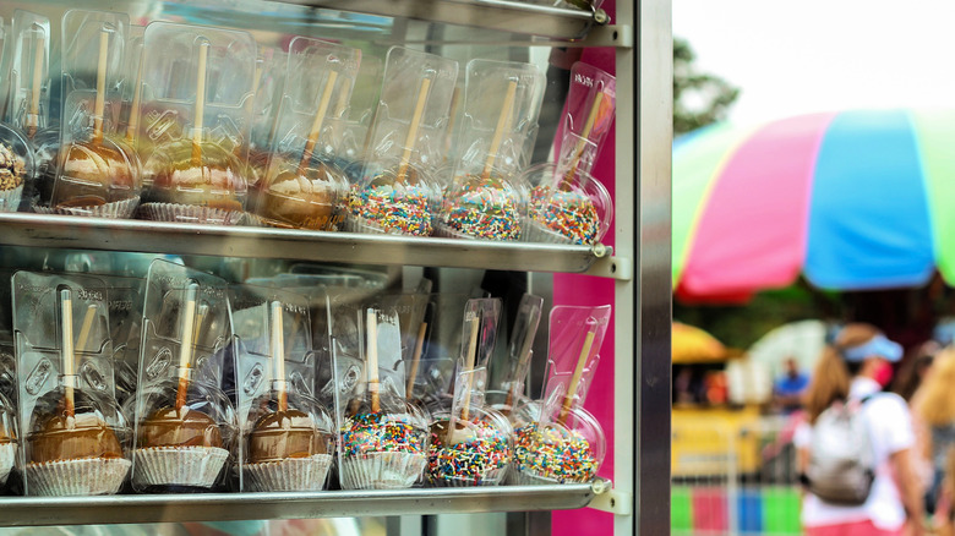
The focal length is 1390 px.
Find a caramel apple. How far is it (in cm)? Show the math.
Pixel: (74, 439)
Edge pixels: (29, 442), (115, 436)
Apparent span = sqrt((115 - 29)^2 + (442 - 436)^2) = 86 px
Real span: about 7.2 cm
Distance from the camera = focal length * real span / apparent span = 1390 * 7.2 / 86 = 116.4 cm
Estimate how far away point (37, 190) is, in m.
1.186
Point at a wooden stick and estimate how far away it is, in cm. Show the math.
Pixel: (67, 351)
Edge pixels: (65, 289), (70, 416)
Apparent span = sqrt((70 - 65)^2 + (416 - 289)^2) = 127 px
Real span: about 11.0 cm
Distance from the camera = focal length * real span / apparent span = 1390 * 11.0 / 127 = 120.4 cm
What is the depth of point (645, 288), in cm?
133.2
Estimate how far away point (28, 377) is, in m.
1.200
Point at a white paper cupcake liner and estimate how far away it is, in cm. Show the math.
Pixel: (189, 214)
Edge pixels: (137, 211), (244, 218)
Apparent span = sqrt((244 - 137)^2 + (218 - 211)^2) = 107 px
Real span: about 9.4 cm
Distance from the camera = focal length * real span / apparent span = 1390 * 9.4 / 107 = 122.1 cm
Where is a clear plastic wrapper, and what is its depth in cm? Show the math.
Pixel: (183, 384)
Edge pixels: (180, 490), (185, 269)
Apparent span = sqrt((185 - 180)^2 + (490 - 269)^2) = 221 px
Real span: about 19.5 cm
Distance from the camera = focal length * real span / apparent span = 1390 * 19.5 / 221 = 122.6 cm
